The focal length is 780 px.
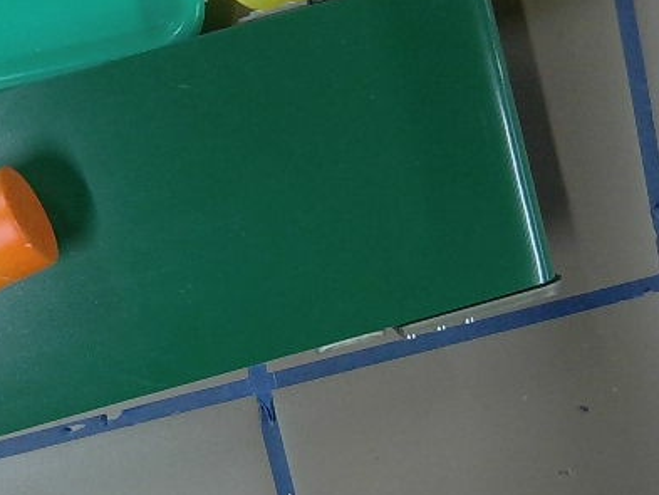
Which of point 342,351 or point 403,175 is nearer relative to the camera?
point 403,175

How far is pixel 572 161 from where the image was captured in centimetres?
44.1

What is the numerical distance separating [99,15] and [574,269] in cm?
29.1

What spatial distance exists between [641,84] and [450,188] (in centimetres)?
15.3

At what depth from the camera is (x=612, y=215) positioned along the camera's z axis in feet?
1.468

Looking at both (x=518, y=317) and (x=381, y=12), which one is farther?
(x=518, y=317)

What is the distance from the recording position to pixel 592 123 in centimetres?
44.0

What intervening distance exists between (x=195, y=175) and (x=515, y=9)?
20.1cm

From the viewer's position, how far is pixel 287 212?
0.351 metres

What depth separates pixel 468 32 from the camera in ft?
1.162

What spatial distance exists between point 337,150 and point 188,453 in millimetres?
197

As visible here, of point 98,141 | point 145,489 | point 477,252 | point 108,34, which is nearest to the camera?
point 98,141

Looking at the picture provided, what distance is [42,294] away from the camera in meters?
0.343

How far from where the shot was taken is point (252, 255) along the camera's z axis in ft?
1.152

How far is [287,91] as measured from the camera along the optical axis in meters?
0.347

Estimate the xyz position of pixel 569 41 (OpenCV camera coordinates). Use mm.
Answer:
(128, -110, 433)

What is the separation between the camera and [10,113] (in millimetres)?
335

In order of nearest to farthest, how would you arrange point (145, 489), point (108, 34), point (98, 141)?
1. point (98, 141)
2. point (108, 34)
3. point (145, 489)

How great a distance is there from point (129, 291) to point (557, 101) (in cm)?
25.1

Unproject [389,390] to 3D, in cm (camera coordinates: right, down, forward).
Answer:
(3.4, 8.0, 44.3)

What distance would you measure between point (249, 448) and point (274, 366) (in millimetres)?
50

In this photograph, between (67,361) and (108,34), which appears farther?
(108,34)

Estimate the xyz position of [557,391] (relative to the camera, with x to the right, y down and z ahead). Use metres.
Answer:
(0.129, 0.082, 0.456)
